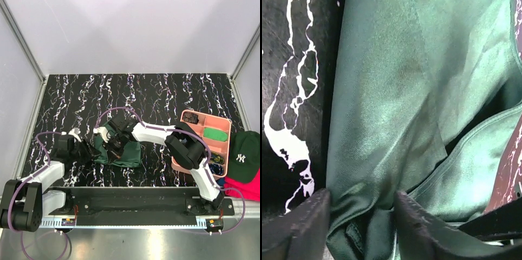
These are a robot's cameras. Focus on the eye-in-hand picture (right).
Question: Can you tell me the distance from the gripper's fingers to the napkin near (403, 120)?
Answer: 2.1in

